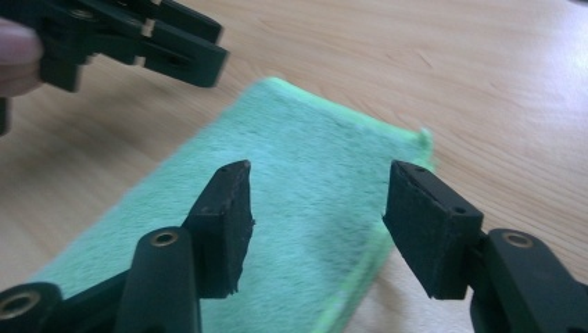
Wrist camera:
[INFO] depth order the surface at (x=470, y=132) vs the surface at (x=325, y=103) - farther: the surface at (x=325, y=103)
[INFO] the surface at (x=576, y=151) distance from viewpoint: 14.8 cm
[INFO] 3D distance between the cloth @ (x=305, y=181) and the surface at (x=14, y=17): 14.2 cm
[INFO] the cloth @ (x=305, y=181) depth: 16.0 cm
